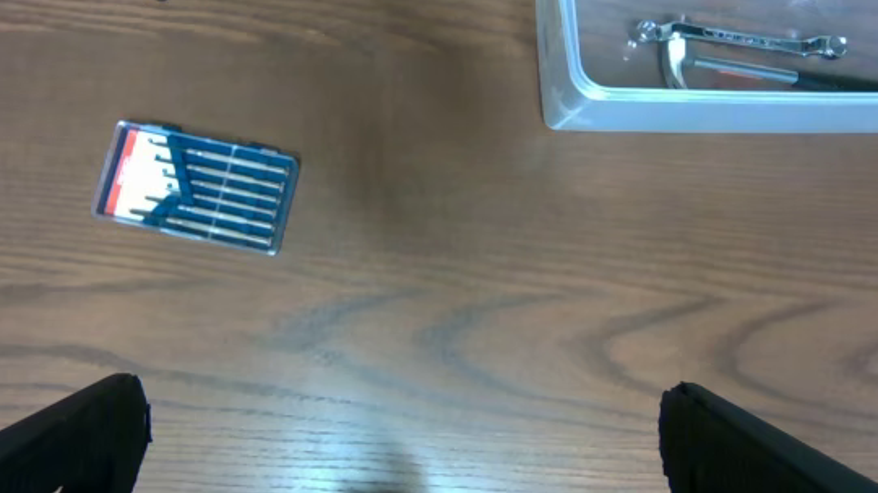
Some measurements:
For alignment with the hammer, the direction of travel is right.
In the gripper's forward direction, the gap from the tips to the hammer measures 34 cm.
